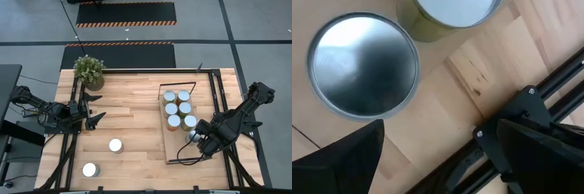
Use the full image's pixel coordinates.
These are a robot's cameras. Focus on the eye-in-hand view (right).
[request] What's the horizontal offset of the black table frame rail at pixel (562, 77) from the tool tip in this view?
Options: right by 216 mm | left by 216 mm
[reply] right by 216 mm
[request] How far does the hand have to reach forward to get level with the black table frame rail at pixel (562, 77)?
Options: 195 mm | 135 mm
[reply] 195 mm
